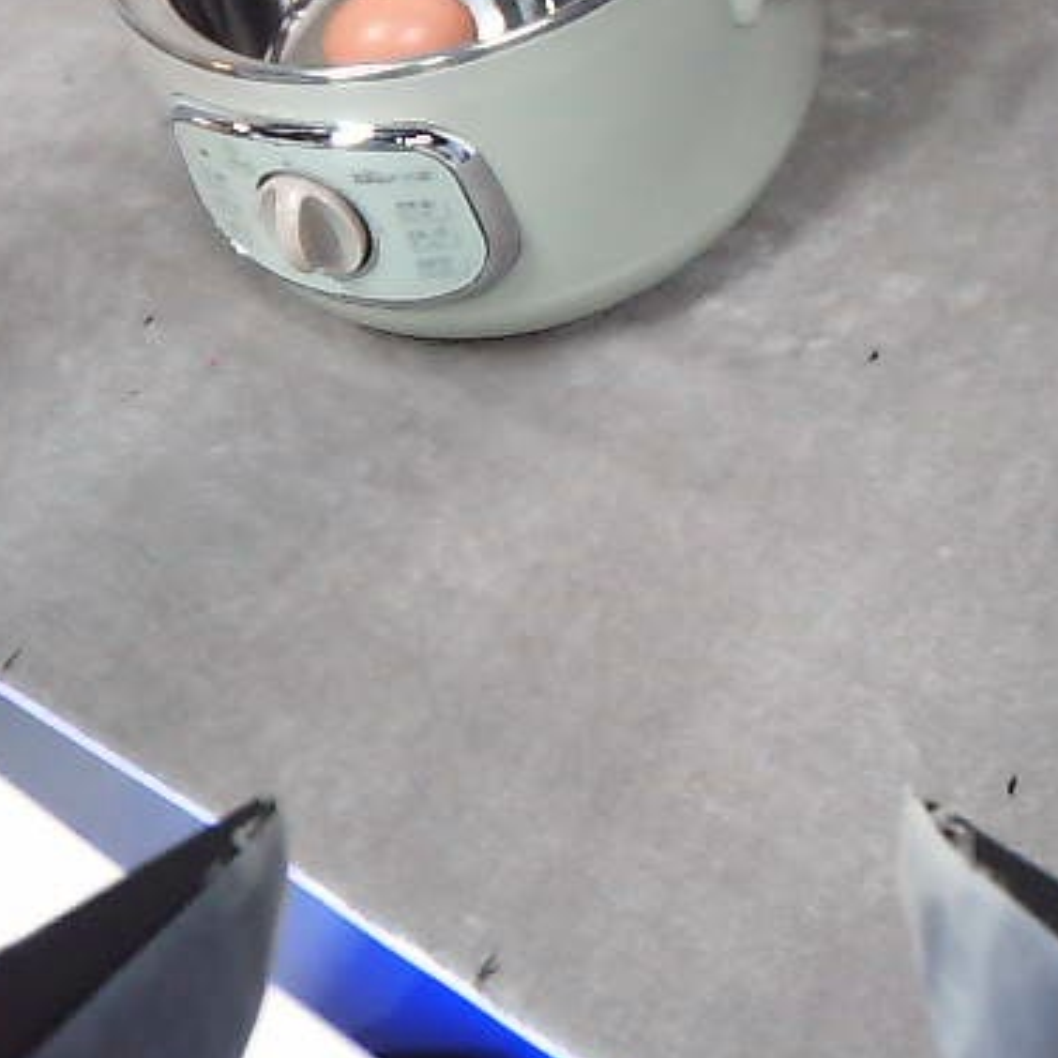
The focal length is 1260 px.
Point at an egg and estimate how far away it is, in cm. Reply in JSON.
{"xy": [400, 23], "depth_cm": 45.6}
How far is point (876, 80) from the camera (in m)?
0.512
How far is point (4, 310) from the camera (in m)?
0.544
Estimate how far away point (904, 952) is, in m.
0.348
